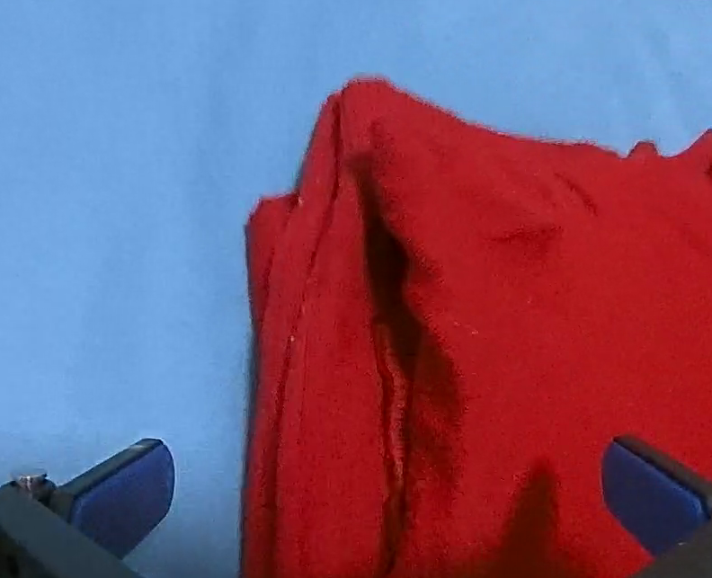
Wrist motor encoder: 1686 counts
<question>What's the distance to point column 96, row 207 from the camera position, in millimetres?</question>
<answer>199</answer>
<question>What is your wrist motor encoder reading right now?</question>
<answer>1686 counts</answer>
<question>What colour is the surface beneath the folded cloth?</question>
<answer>The surface is light blue.</answer>
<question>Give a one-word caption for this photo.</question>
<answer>Fabric</answer>
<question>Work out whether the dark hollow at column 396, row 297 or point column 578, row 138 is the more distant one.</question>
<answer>point column 578, row 138</answer>
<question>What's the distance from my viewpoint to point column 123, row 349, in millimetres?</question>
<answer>181</answer>
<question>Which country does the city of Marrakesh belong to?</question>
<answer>Marrakesh is in Morocco.</answer>
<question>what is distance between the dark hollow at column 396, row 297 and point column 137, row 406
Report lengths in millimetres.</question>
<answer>81</answer>
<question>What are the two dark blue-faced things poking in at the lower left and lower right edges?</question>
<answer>They look like the fingers of my own gripper.</answer>
